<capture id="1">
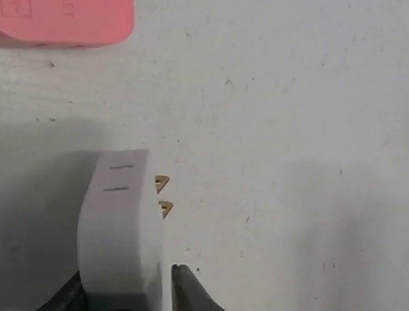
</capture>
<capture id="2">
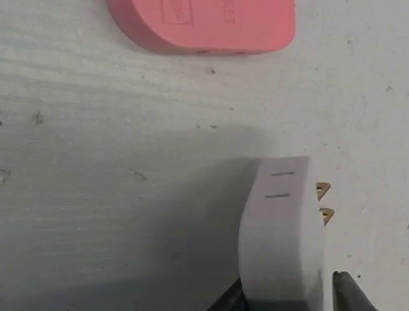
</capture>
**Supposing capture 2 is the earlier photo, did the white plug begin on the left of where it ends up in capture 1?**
no

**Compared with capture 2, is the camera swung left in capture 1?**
no

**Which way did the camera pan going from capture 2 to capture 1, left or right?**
right

